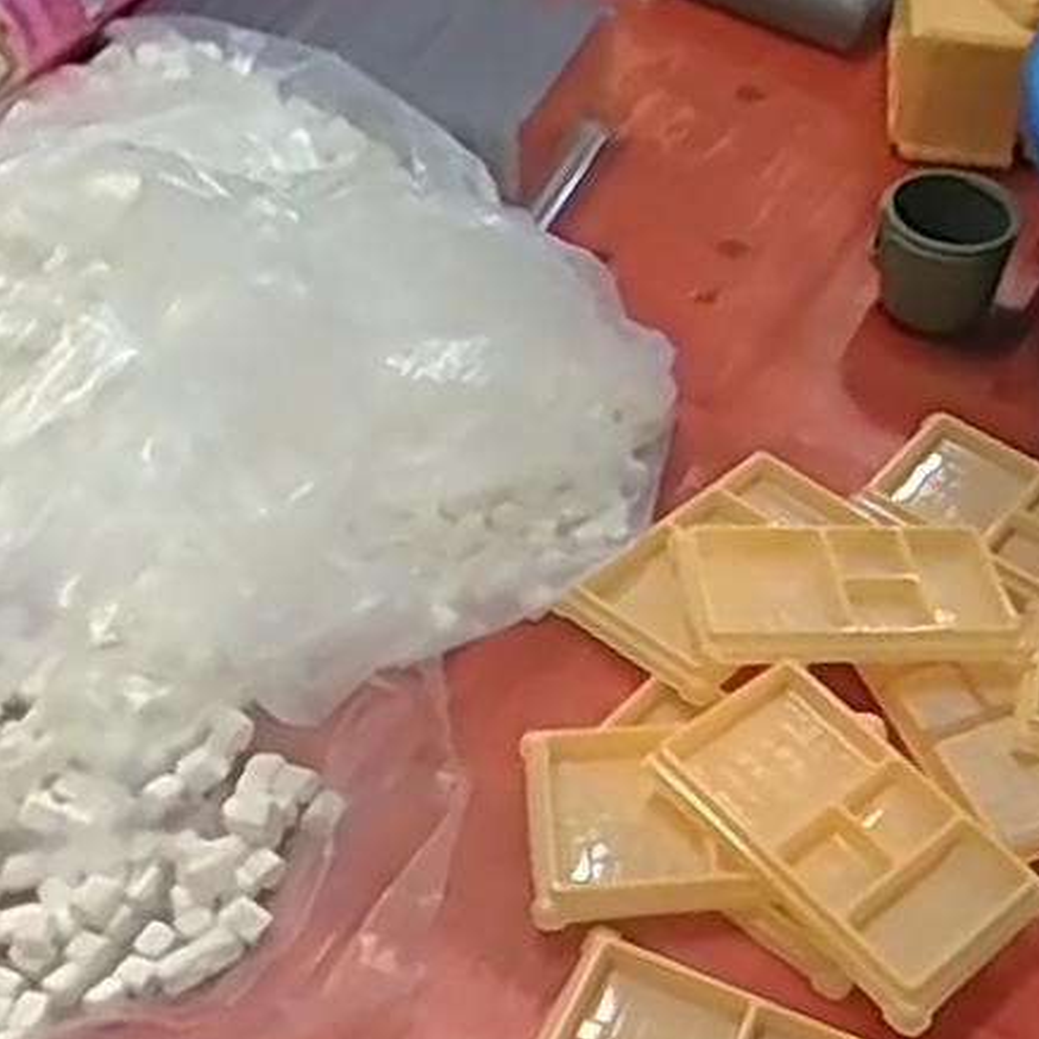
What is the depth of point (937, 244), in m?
0.75
